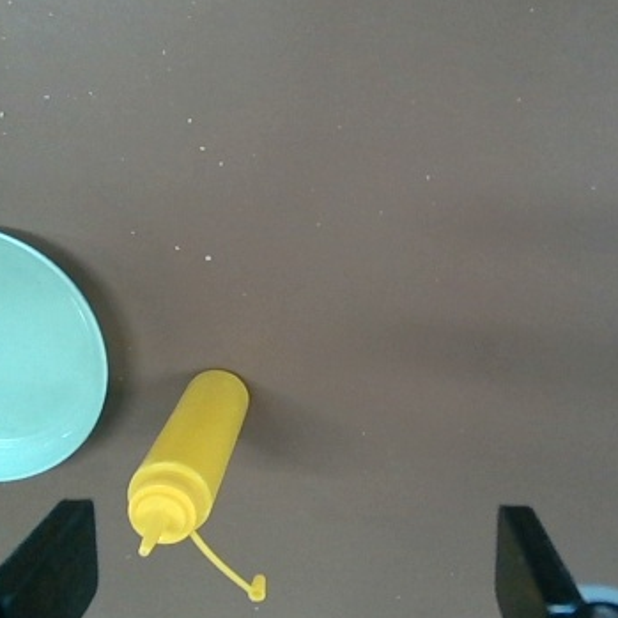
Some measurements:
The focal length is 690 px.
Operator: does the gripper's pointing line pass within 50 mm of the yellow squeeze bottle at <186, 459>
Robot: No.
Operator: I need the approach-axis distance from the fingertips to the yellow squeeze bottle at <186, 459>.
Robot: Still 22.3 cm.
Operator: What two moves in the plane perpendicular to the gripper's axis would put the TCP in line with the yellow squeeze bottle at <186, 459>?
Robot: The gripper should go 8.0 cm left and 7.5 cm down.
